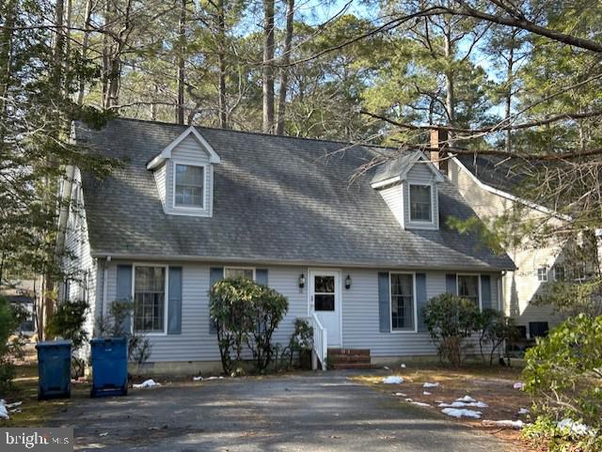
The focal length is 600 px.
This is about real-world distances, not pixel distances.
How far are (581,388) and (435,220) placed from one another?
10.2 meters

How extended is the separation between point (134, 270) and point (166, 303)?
105 cm

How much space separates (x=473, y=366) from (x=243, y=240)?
705 centimetres

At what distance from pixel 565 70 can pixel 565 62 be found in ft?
0.84

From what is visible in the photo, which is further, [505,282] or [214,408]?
[505,282]

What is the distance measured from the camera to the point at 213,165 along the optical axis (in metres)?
16.8

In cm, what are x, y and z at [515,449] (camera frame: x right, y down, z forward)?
(240, 250, 668)

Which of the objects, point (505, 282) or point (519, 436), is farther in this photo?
point (505, 282)

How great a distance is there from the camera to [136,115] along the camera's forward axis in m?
28.8

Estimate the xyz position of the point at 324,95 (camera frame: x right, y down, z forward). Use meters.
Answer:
(1.13, -6.14, 28.05)

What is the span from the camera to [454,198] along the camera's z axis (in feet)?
64.3

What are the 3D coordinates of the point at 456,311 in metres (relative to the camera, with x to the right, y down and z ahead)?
(4.01, 2.21, 15.41)

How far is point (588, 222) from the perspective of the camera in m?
8.10

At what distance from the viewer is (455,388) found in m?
11.4

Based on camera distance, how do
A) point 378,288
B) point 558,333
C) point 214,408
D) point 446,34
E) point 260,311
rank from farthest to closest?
point 446,34 → point 378,288 → point 260,311 → point 214,408 → point 558,333

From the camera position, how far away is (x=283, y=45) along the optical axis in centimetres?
1653

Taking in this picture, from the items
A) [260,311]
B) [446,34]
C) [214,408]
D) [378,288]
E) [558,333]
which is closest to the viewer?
[558,333]

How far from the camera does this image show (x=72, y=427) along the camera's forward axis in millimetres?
7480

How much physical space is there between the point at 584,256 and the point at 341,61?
394 inches

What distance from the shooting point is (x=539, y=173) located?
9.03m

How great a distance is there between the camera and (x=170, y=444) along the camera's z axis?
6484mm

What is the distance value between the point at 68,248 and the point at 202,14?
812 cm

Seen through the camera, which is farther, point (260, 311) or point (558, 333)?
point (260, 311)
